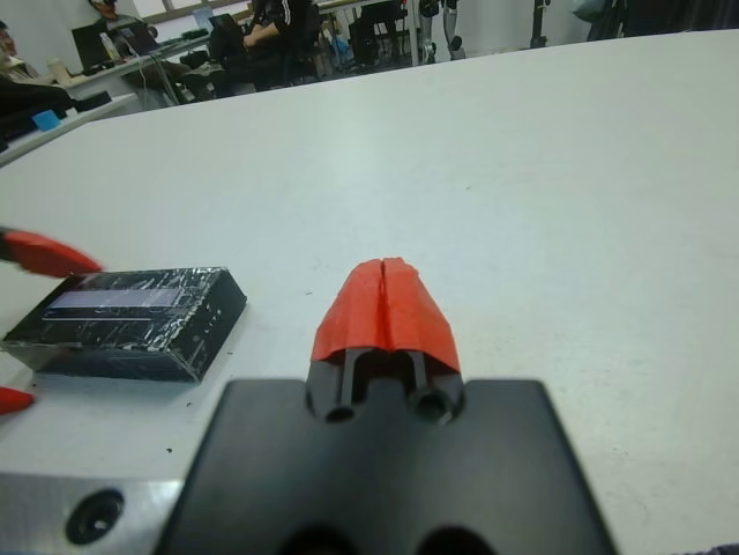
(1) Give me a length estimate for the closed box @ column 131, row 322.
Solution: 11.2 centimeters
